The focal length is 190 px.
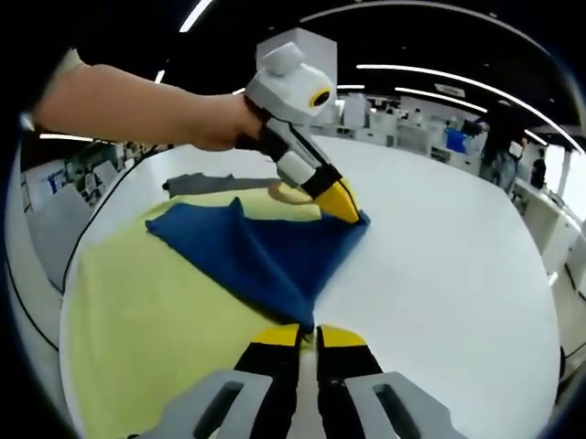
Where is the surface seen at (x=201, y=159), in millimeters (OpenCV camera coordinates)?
(-387, -285, 636)

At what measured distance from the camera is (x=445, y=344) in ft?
0.32

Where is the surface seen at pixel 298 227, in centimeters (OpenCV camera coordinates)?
(-0.4, -0.7, 22.1)

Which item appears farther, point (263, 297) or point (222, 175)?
point (222, 175)

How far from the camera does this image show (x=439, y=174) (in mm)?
479

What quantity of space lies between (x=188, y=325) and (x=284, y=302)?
7.7 centimetres

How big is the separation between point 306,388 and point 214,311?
0.283 feet

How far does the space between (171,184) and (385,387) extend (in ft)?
1.68

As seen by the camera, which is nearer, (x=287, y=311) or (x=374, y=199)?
(x=287, y=311)

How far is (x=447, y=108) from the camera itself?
375.9 centimetres

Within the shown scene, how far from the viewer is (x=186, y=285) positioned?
14.8 centimetres

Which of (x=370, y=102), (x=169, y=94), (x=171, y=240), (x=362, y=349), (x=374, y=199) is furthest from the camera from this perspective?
(x=370, y=102)

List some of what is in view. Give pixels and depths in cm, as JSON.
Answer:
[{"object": "blue garment", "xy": [265, 251], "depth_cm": 18.1}, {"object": "pale yellow template", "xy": [146, 312], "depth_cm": 11.8}, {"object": "white worktop", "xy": [440, 275], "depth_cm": 15.5}]

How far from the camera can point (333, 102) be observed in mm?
2717

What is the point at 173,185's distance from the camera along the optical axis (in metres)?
0.38

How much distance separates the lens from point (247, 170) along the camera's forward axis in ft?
1.46

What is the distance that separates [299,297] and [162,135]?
196 millimetres

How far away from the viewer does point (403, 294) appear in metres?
0.14
